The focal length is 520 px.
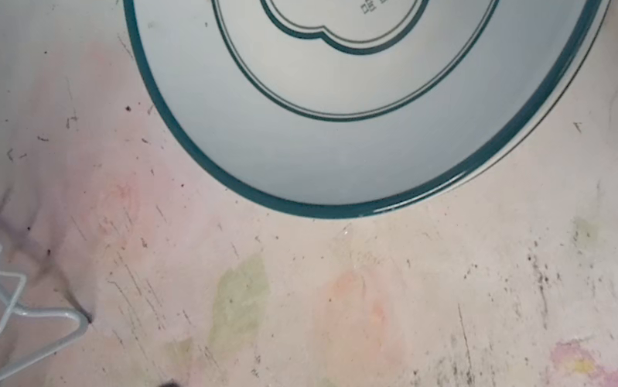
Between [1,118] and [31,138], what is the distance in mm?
31

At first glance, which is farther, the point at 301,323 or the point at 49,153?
the point at 49,153

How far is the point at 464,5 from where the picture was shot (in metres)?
0.172

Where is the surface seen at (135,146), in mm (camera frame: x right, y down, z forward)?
(-84, -25, 302)

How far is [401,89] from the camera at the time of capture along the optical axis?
0.613 feet

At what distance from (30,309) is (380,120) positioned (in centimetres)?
22.5

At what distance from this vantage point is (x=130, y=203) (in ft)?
1.004

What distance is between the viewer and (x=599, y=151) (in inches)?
6.56

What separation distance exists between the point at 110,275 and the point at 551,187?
235mm

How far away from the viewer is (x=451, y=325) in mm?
206

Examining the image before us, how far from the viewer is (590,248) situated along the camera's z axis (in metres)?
0.172

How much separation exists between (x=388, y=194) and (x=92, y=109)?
211 mm

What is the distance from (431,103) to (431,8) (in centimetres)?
3.4

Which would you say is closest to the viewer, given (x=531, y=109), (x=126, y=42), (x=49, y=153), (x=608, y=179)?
(x=531, y=109)

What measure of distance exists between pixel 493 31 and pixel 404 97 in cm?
4.0

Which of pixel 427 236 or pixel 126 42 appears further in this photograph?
pixel 126 42

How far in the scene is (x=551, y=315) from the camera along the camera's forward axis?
18.3 cm

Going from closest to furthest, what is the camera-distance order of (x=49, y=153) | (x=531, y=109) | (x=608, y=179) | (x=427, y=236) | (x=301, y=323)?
(x=531, y=109) < (x=608, y=179) < (x=427, y=236) < (x=301, y=323) < (x=49, y=153)

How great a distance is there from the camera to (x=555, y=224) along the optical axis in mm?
179

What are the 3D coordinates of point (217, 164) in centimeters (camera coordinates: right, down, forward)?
(-2.9, -1.1, 20.0)

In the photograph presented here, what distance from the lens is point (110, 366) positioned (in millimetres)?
320

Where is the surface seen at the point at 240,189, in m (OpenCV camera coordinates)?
(-0.021, -0.003, 0.193)

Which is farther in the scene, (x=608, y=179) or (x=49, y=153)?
(x=49, y=153)
